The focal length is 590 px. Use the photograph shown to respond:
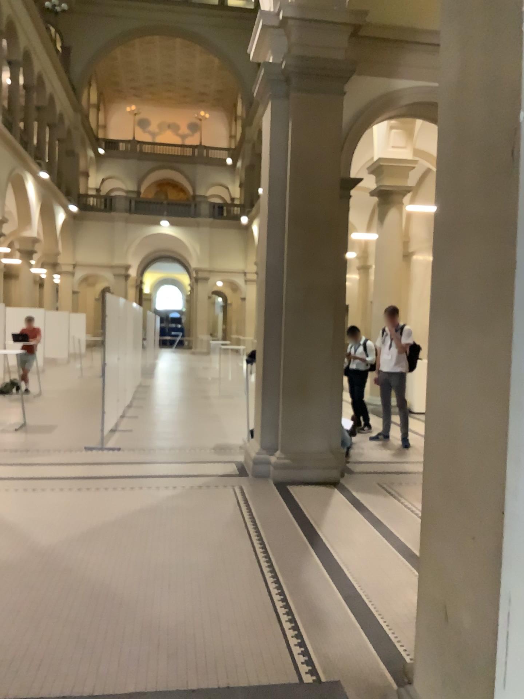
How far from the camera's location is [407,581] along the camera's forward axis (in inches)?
143

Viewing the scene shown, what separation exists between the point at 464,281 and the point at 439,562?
0.92 meters

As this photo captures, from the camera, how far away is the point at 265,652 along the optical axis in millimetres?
2766

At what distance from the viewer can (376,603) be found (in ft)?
10.9

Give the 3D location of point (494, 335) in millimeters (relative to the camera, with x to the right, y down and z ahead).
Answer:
(663, -17, 1671)

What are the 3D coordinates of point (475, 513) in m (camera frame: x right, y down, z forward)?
(0.62, 0.49, 1.70)

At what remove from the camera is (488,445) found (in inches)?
65.0

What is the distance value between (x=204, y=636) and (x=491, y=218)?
237cm

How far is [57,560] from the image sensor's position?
377 centimetres

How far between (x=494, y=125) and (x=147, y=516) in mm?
3972

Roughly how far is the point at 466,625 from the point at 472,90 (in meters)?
1.60

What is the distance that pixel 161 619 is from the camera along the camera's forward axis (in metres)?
3.06

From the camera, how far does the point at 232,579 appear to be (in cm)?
358

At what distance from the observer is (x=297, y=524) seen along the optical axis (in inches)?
182

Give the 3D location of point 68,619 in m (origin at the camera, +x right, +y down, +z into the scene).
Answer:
(-0.99, 1.43, 3.03)

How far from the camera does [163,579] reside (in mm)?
3549
